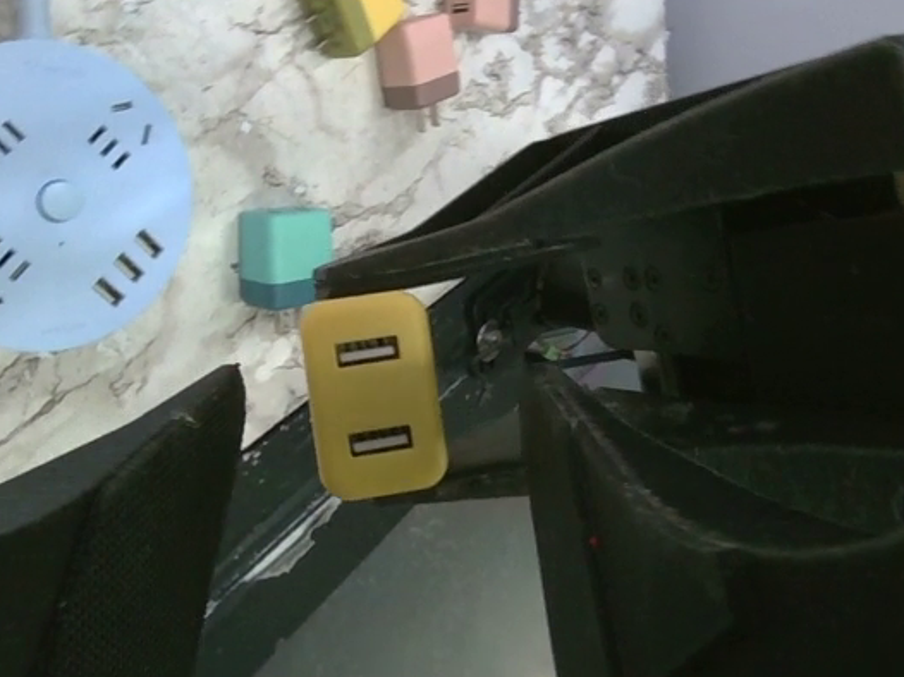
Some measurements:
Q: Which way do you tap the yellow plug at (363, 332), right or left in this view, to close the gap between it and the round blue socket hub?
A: left
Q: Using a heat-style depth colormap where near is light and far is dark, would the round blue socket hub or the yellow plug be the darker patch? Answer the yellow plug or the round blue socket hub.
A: the round blue socket hub
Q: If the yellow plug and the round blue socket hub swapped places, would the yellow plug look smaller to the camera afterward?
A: yes
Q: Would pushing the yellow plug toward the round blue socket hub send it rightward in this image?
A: no
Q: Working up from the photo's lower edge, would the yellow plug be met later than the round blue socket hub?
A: no
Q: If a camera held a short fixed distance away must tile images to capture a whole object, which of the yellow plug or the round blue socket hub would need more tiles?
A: the round blue socket hub
